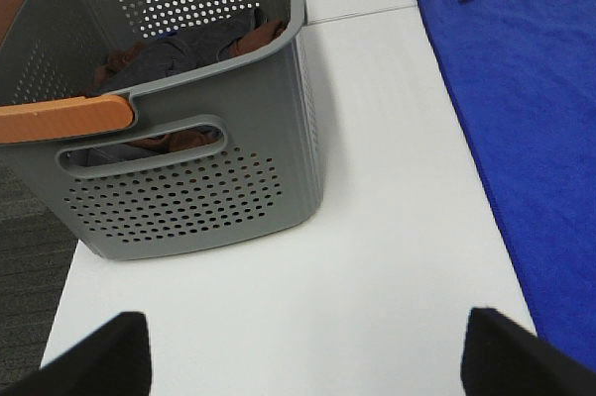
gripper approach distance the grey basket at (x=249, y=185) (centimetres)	28.3
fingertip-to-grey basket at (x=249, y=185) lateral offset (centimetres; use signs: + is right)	-4.2
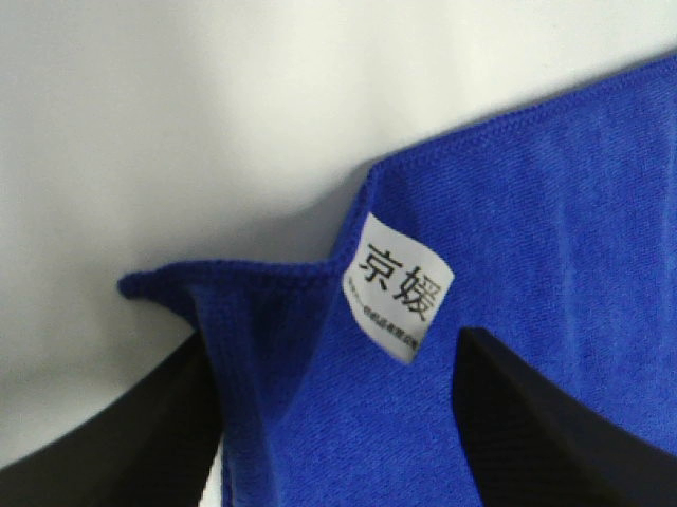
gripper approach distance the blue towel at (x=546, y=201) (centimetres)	4.4
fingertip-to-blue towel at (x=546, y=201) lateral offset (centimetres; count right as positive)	6.2
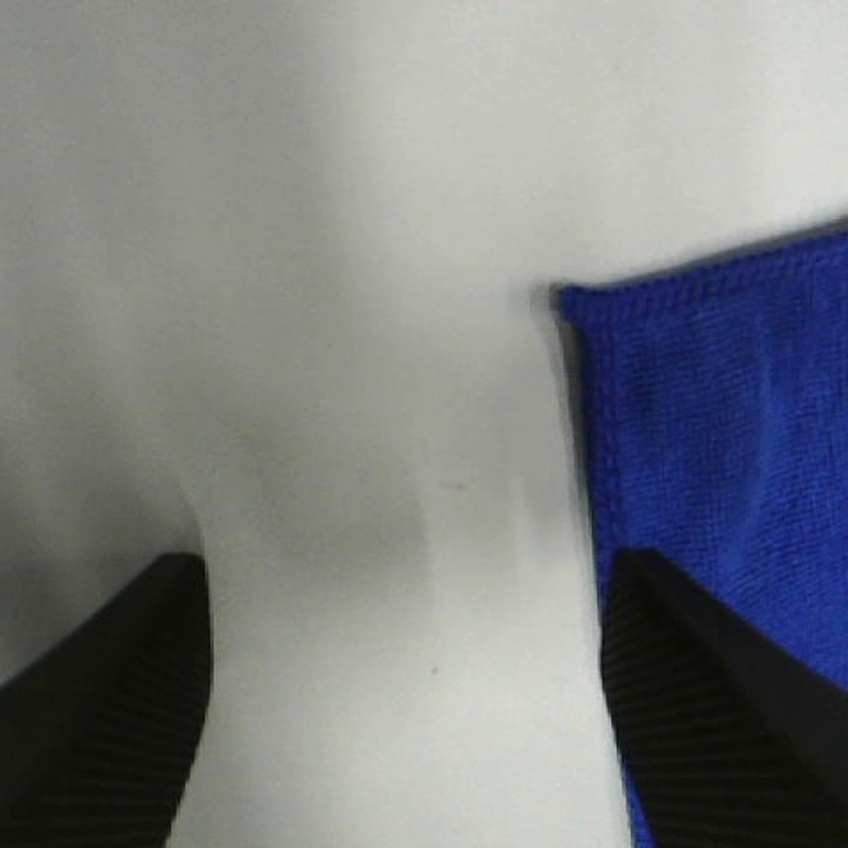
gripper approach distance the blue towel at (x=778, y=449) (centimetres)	4.1
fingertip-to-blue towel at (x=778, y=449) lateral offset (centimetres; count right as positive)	6.8
